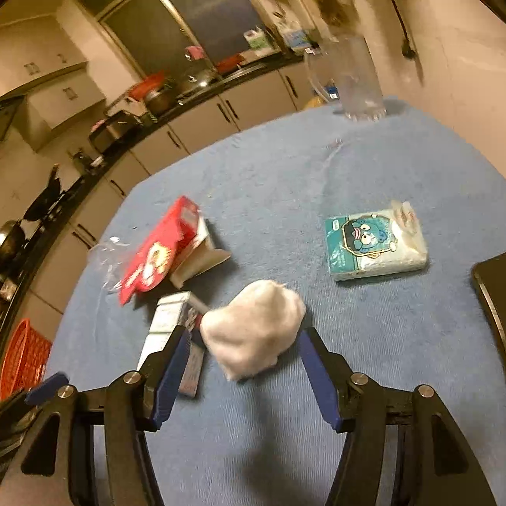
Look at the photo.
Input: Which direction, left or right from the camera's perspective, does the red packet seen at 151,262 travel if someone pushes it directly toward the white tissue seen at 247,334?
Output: Right.
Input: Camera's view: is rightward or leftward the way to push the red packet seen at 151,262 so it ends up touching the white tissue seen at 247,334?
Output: Rightward.
